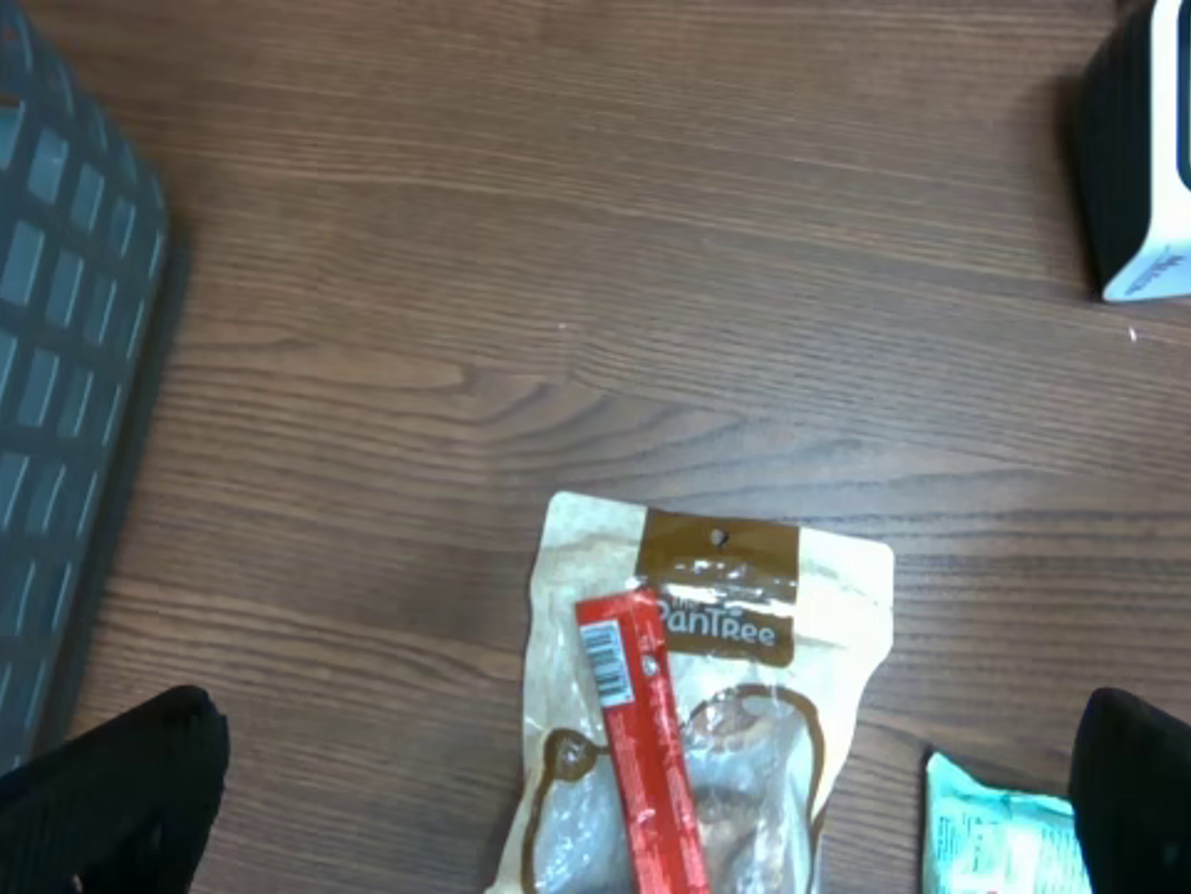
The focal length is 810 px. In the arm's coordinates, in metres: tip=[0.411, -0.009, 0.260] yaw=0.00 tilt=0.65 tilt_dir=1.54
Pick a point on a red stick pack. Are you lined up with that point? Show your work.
Red stick pack: pixel (621, 619)
Spot straight below the gripper: (617, 648)
Offset right in the picture ≈ 0.001 m
Offset up in the picture ≈ 0.011 m
Picture right, in the arm's axes = (cos(yaw), sin(yaw)) = (cos(0.00), sin(0.00)) = (1.000, 0.000)
Picture up, in the arm's axes = (-sin(yaw), cos(yaw)) = (0.000, 1.000)
Move = offset right × picture right + offset up × picture up = 0.001 × (1.000, 0.000) + 0.011 × (0.000, 1.000) = (0.001, 0.011) m
New position = tip + move = (0.411, -0.009) + (0.001, 0.011) = (0.412, 0.002) m
Distance to move = √(0.001² + 0.011²) = 0.011 m
Lined up (within 0.02 m)? 0.011 < 0.02, so yes
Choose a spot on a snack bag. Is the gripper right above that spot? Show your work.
Snack bag: pixel (775, 592)
Spot straight below the gripper: (617, 648)
Offset right in the picture ≈ 0.066 m
Offset up in the picture ≈ 0.023 m
Picture right, in the arm's axes = (cos(yaw), sin(yaw)) = (cos(0.00), sin(0.00)) = (1.000, 0.000)
Picture up, in the arm's axes = (-sin(yaw), cos(yaw)) = (0.000, 1.000)
Move = offset right × picture right + offset up × picture up = 0.066 × (1.000, 0.000) + 0.023 × (0.000, 1.000) = (0.066, 0.023) m
New position = tip + move = (0.411, -0.009) + (0.066, 0.023) = (0.477, 0.014) m
Distance to move = √(0.066² + 0.023²) = 0.070 m
Lined up (within 0.02 m)? 0.070 ≥ 0.02, so no
